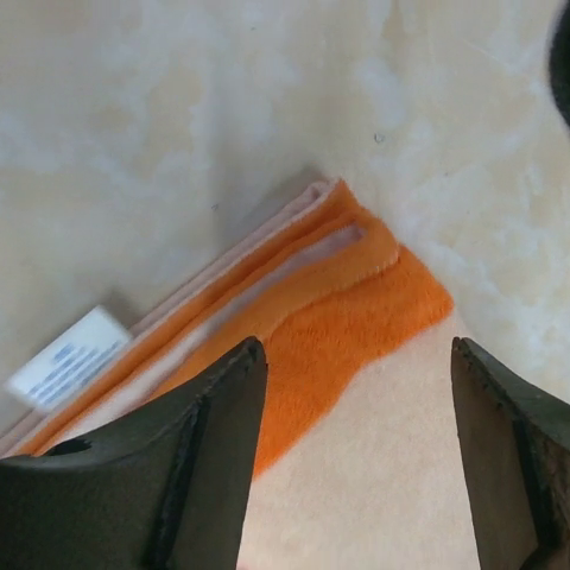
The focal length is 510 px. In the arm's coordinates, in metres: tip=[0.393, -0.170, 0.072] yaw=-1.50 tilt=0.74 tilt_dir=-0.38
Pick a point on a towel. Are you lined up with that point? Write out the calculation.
Towel: pixel (318, 287)
Spot straight below the gripper: (322, 321)
Gap right in the image ≈ 0.000 m
Gap up in the image ≈ 0.012 m
Image right, in the arm's axes = (cos(yaw), sin(yaw)) = (cos(-1.50), sin(-1.50)) = (0.071, -0.997)
Image up, in the arm's axes = (-sin(yaw), cos(yaw)) = (0.997, 0.071)
Move = gap right * image right + gap up * image up = 0.000 * (0.071, -0.997) + 0.012 * (0.997, 0.071) = (0.012, 0.001) m
Goal = tip + move = (0.393, -0.170) + (0.012, 0.001) = (0.405, -0.169) m
Distance to move = sqrt(0.012^2 + 0.001^2) = 0.012 m
Lined up (within 0.02 m)? 0.012 < 0.02, so yes
